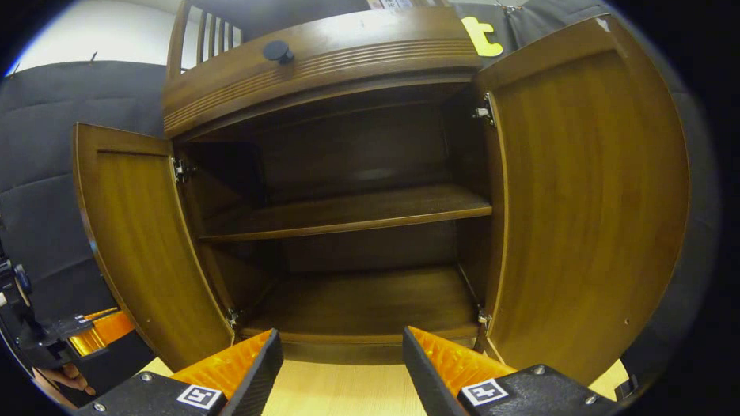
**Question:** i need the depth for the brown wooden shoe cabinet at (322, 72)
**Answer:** Roughly 0.314 meters.

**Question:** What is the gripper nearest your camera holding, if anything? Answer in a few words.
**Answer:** Nothing, it's empty

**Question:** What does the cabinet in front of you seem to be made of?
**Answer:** It seems to be made of brown wood.

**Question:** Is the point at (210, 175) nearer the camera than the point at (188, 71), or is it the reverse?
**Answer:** The point at (188, 71).

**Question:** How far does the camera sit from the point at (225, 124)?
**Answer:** Roughly 0.360 meters.

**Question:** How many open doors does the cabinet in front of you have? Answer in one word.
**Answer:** Two

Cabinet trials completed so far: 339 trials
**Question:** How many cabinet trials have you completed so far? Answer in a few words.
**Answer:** 339 trials

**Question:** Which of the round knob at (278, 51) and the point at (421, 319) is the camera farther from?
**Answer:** The point at (421, 319).

